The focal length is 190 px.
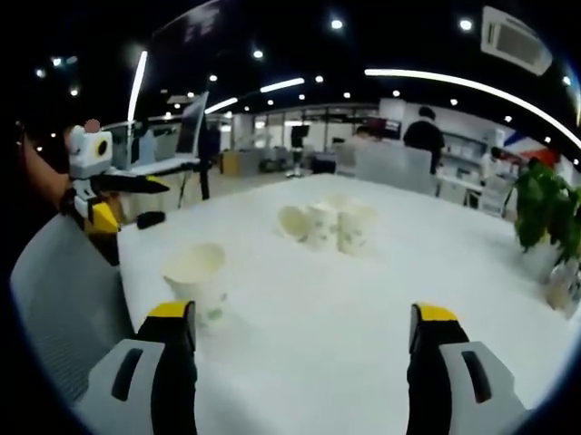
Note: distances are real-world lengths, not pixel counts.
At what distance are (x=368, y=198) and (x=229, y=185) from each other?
4.09 meters

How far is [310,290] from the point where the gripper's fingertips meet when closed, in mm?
142

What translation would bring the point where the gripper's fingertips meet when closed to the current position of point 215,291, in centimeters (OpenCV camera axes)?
(-9.2, 1.4, 3.6)

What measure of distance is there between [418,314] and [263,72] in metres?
4.91

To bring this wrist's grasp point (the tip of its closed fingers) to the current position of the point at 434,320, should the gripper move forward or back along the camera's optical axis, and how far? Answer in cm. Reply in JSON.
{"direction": "back", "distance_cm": 5.7}

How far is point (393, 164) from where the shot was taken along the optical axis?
100.8cm

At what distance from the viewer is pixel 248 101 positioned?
16.468 ft

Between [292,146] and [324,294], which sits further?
[292,146]

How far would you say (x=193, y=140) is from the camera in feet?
1.75

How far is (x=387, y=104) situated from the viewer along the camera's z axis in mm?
4100

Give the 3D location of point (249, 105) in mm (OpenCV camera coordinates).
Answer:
(-1581, -3605, 5107)

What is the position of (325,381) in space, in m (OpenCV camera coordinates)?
(0.025, 0.154, 0.134)

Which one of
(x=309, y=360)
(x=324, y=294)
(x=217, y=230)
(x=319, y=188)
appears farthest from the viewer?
(x=319, y=188)

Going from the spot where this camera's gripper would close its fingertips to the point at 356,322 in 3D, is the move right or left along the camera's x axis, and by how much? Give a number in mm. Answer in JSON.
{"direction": "right", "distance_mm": 59}

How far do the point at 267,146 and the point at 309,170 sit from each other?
157.4 cm

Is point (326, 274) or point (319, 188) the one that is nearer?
point (326, 274)

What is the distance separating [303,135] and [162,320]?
491.5cm

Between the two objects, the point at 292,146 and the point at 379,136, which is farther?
the point at 292,146

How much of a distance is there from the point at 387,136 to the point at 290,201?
2731 millimetres

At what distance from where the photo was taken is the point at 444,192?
2134mm

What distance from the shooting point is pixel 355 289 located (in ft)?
0.87

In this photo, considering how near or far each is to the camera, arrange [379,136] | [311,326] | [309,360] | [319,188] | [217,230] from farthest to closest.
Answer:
[379,136]
[319,188]
[217,230]
[311,326]
[309,360]

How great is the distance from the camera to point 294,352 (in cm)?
16.8

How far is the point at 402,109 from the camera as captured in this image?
3886mm

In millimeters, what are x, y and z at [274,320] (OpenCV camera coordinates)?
(-30, 121, 208)

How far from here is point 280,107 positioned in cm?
518.7

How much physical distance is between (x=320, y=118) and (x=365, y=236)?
5889mm
